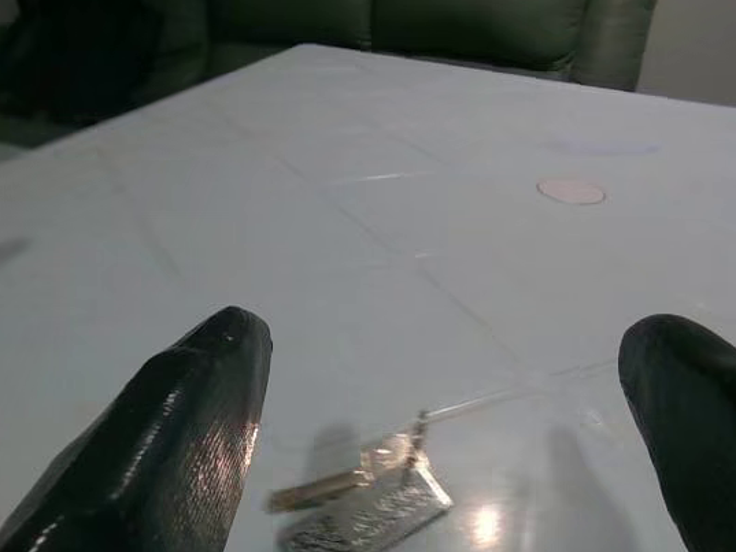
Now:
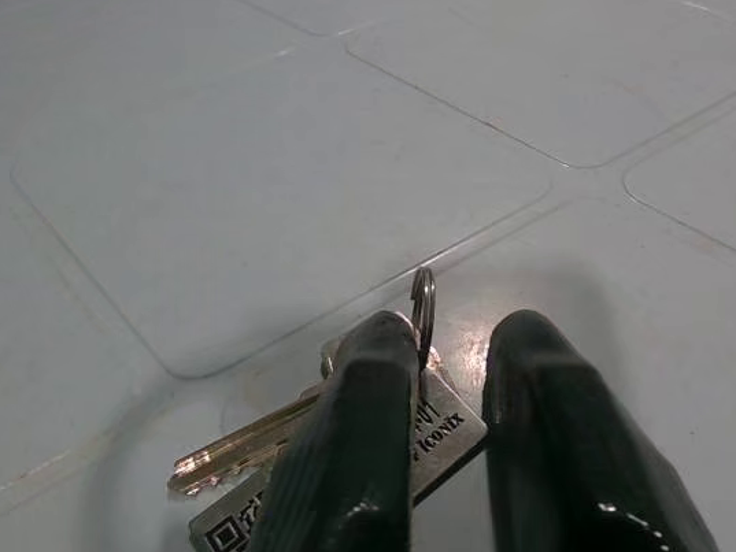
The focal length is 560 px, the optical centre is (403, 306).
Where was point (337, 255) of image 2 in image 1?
[377, 398]
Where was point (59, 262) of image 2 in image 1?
hidden
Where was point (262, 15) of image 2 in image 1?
[362, 236]
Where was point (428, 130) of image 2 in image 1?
[450, 333]
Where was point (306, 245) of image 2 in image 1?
[360, 389]
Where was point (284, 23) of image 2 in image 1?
[375, 244]
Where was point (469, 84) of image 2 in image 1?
[484, 308]
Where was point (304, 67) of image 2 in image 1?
[382, 277]
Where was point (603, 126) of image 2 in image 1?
[562, 352]
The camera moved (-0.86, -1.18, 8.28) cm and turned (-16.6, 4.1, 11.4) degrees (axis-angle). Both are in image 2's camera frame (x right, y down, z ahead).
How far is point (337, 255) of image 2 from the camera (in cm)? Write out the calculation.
In image 1: (377, 398)
Lens distortion: small
Corrected for the turn = (377, 398) rotated by (16.6, -4.1, -11.4) degrees = (339, 243)
Parallax in y = 243 - 255 = -12 px
Pixels from centre = 243 - 306 = -63 px
Depth = (focal length * move down - pixels from centre * move ahead) / parallax = (560 * (-1.18) - (-63) * 8.28) / (-12) = (-660.8 - (-521.64)) / (-12) = -139.16 / (-12) = 11.6 cm
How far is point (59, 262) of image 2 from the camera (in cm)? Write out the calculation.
In image 1: hidden, so can't triangulate
Depth by eye ~ 12.7 cm
